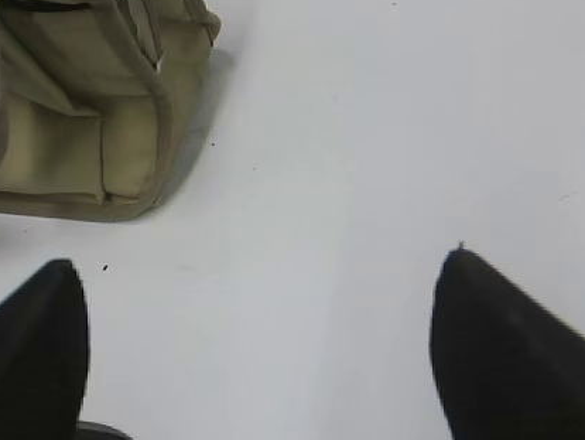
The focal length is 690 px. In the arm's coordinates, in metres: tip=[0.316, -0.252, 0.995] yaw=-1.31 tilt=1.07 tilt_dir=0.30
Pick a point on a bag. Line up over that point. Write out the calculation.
Bag: pixel (10, 38)
Where the gripper would land: below the picture
Gap right in the picture ≈ -0.113 m
Gap up in the picture ≈ 0.177 m
Picture right, in the arm's axes = (cos(yaw), sin(yaw)) = (cos(-1.31), sin(-1.31)) = (0.258, -0.966)
Picture up, in the arm's axes = (-sin(yaw), cos(yaw)) = (0.966, 0.258)
Move = gap right × picture right + gap up × picture up = -0.113 × (0.258, -0.966) + 0.177 × (0.966, 0.258) = (0.142, 0.155) m
Target = tip + move = (0.316, -0.252) + (0.142, 0.155) = (0.458, -0.097) m
Distance to move = √(0.142² + 0.155²) = 0.210 m
Lined up to begin with (within 0.02 m)? 0.210 ≥ 0.02, so no
